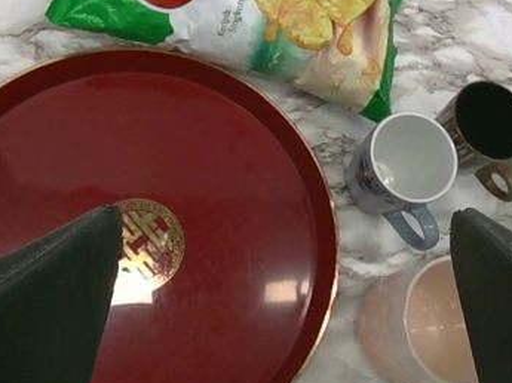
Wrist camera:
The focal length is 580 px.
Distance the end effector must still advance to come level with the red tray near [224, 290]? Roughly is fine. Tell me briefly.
Still 12 centimeters.
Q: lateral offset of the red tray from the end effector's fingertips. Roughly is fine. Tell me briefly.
Something like 6 centimeters to the left.
